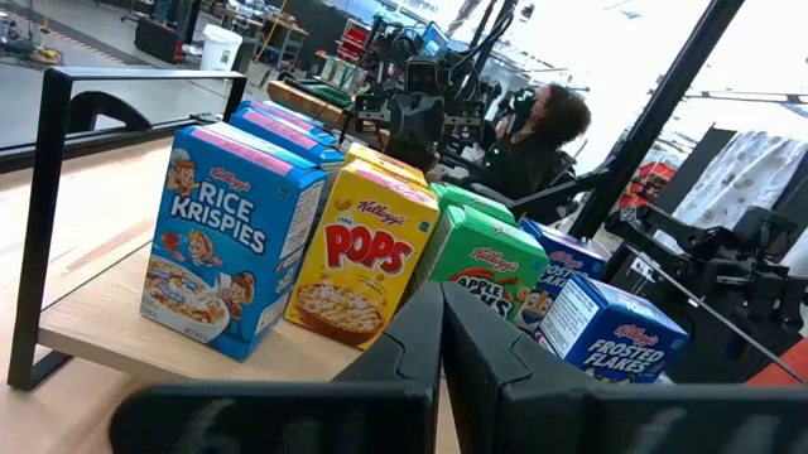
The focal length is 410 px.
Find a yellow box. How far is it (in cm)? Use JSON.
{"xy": [380, 215], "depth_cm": 27.7}
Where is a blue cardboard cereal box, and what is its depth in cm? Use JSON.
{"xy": [243, 187], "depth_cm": 21.3}
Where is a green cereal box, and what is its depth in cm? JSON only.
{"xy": [484, 256], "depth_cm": 27.8}
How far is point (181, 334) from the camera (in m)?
0.248
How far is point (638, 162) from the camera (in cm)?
70.9
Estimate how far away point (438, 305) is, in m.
0.088
